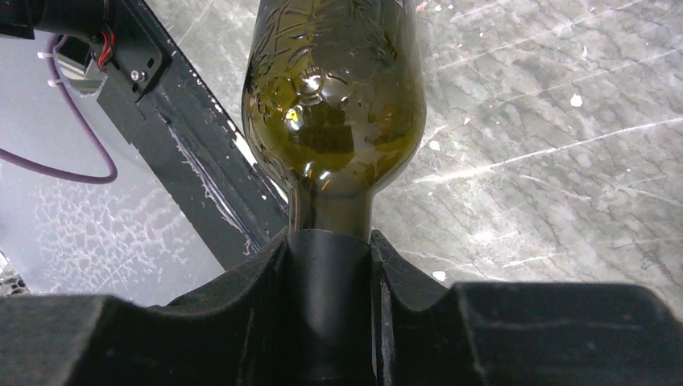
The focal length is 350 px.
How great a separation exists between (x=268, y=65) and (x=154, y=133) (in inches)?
11.89

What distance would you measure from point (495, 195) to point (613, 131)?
82 millimetres

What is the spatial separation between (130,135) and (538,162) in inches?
15.70

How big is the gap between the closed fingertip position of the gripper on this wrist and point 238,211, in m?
0.226

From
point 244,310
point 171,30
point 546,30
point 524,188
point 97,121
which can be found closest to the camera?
point 244,310

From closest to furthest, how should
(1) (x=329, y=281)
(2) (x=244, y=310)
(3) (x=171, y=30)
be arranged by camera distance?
(2) (x=244, y=310)
(1) (x=329, y=281)
(3) (x=171, y=30)

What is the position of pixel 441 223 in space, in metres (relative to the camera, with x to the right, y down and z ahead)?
(0.075, 0.025, 0.277)

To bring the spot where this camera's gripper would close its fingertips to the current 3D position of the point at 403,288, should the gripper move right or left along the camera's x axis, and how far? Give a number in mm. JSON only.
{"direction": "right", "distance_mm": 19}

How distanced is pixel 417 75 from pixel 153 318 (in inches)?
4.78

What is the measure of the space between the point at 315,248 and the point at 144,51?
33.7 centimetres

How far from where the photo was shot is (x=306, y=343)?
101 millimetres

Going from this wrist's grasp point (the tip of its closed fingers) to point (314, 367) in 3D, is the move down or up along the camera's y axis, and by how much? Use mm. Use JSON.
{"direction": "down", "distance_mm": 32}

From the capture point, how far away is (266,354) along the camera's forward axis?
91 mm

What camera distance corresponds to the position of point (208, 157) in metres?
0.349

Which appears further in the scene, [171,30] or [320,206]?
[171,30]

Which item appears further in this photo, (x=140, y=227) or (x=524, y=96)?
(x=140, y=227)

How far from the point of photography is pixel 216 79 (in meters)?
0.329

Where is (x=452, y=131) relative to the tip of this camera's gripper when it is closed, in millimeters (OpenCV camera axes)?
(83, -63, 110)

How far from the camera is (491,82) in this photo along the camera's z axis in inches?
9.51

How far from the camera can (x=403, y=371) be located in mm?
62

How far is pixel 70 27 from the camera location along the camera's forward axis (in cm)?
32.2

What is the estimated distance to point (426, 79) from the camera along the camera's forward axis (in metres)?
0.258

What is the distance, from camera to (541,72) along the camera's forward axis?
0.229 metres

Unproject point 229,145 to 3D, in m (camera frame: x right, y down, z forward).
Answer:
(-0.115, -0.045, 0.338)

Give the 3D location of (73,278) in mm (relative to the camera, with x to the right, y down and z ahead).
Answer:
(-392, 125, 494)

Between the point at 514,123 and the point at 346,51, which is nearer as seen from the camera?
the point at 346,51

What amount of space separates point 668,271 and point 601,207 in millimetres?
58
